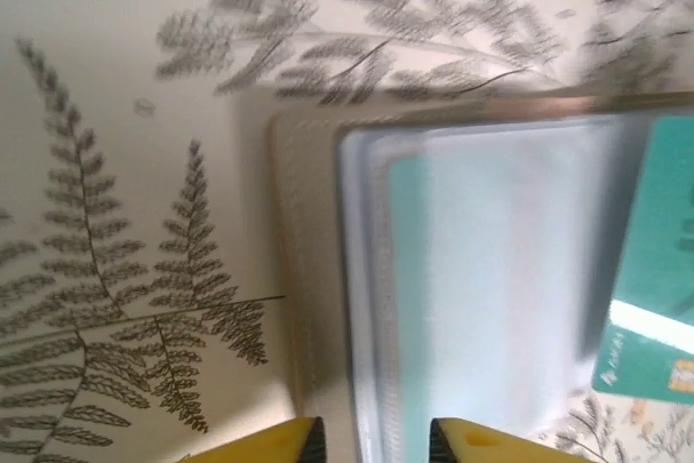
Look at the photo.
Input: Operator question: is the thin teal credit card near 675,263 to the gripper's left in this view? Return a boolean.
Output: False
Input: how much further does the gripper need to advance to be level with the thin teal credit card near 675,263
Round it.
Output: Around 4 cm.
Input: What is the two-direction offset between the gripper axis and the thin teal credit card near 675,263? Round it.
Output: 8 cm to the right, then 2 cm up.
